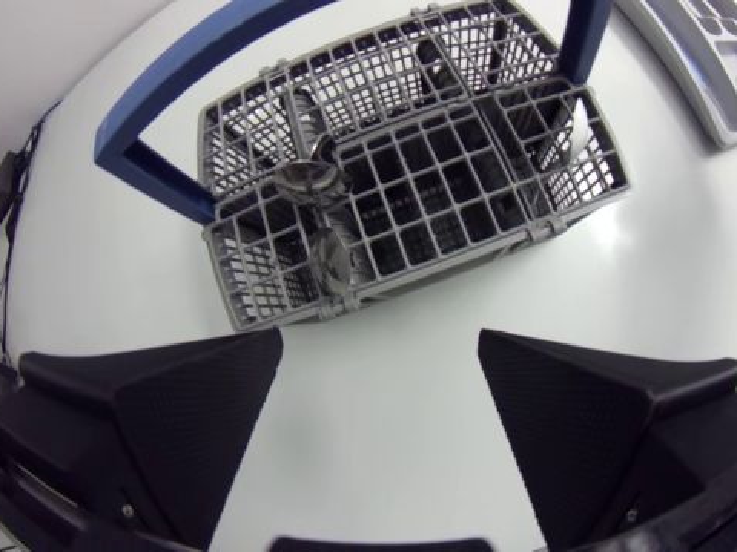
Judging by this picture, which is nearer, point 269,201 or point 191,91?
point 269,201

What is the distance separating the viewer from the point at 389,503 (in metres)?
0.257

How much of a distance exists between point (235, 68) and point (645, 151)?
44.8 centimetres

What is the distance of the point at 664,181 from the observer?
22.5 centimetres

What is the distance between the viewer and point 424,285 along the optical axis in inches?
10.26

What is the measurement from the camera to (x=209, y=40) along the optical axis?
71mm

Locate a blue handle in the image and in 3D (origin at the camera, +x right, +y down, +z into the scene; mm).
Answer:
(142, 123), at (-75, -48, 88)

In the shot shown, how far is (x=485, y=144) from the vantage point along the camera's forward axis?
15.1 centimetres

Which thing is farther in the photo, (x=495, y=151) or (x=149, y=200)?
(x=149, y=200)

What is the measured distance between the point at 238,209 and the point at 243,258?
2.8 cm

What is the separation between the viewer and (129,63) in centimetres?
39.9

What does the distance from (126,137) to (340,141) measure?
10.1 centimetres

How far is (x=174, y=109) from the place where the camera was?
351mm

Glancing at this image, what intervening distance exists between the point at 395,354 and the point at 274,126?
18.7 cm

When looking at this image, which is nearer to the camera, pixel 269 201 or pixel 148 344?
pixel 269 201

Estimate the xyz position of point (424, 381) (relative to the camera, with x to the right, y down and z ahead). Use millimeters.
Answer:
(43, 83, 261)

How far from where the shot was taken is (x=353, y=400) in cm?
27.2

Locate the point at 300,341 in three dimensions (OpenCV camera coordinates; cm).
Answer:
(-5.7, 5.5, 28.6)
